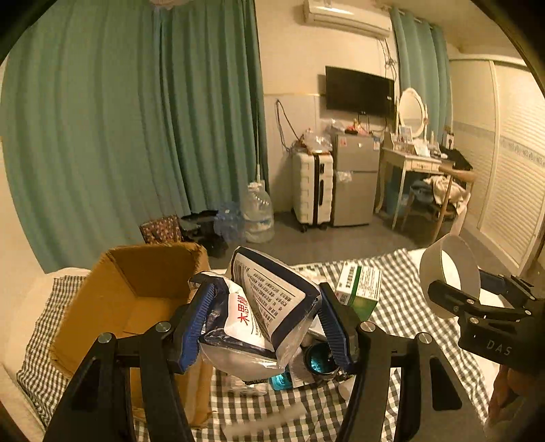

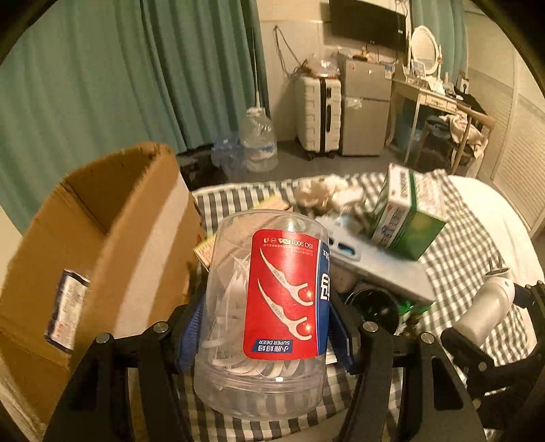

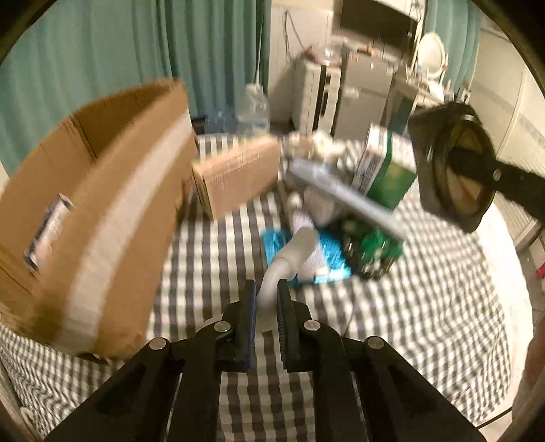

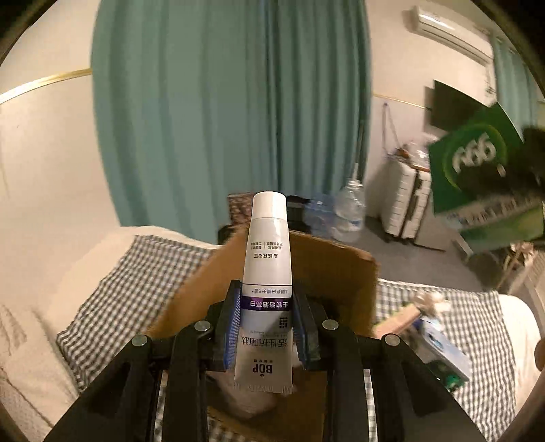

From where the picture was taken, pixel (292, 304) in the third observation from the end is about 7 cm away.
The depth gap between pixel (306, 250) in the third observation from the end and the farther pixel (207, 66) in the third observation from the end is 118 cm.
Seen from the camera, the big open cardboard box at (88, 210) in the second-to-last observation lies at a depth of 9 cm.
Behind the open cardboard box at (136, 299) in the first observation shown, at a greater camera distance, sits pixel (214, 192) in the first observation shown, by 162 cm.
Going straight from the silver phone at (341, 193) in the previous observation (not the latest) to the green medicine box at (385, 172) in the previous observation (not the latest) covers 8 cm.
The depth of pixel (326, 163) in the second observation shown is 146 cm.
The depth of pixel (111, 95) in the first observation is 81 cm.
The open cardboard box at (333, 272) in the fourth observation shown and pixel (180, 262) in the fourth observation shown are 34 cm apart.
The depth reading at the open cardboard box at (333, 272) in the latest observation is 32 cm.
